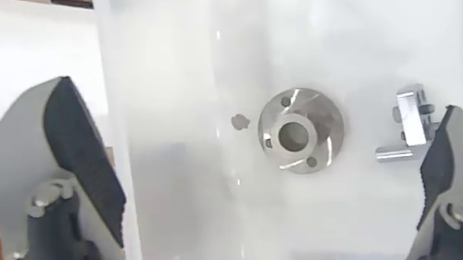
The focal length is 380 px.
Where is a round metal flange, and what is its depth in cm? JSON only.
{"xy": [299, 127], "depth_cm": 23.0}
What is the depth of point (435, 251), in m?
0.08
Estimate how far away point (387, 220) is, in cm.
22.8
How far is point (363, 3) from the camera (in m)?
0.22
